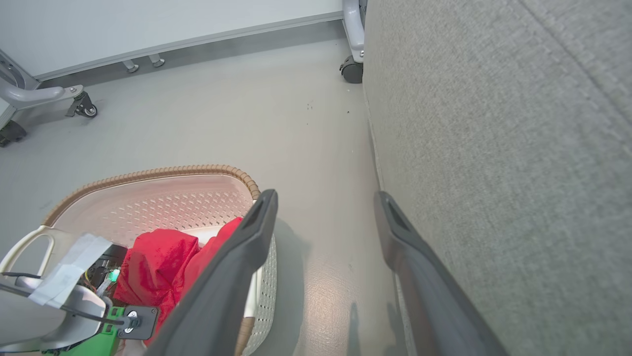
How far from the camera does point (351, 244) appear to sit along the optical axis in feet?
1.270

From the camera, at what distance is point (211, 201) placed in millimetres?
356

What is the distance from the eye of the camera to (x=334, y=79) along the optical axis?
0.606m

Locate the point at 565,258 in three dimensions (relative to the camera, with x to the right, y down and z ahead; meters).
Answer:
(0.085, 0.028, 0.079)

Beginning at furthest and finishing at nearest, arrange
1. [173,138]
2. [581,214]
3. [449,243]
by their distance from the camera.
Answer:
[173,138]
[449,243]
[581,214]

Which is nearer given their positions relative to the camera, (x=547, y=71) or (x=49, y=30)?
(x=547, y=71)

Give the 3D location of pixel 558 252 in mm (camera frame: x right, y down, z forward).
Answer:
(85, 27, 81)

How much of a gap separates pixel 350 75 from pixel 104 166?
620 mm

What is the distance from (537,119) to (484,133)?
2.2 centimetres

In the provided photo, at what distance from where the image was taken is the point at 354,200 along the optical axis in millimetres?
427

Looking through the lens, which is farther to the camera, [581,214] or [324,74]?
[324,74]

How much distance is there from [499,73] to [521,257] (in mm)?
82

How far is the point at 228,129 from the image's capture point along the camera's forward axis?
0.563m

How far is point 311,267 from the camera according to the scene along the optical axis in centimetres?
37.8

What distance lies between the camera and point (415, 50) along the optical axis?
172 mm

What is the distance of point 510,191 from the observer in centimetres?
9.8

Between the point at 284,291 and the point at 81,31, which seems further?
the point at 81,31

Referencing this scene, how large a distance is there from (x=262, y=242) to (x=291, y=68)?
2.126ft

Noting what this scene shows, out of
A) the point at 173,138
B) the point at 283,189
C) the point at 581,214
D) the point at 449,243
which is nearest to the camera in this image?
the point at 581,214

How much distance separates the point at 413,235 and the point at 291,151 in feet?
1.430

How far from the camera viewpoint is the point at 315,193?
1.459 feet

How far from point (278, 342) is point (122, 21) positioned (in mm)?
814

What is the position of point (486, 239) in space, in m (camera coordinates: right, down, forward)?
(0.077, 0.028, 0.107)
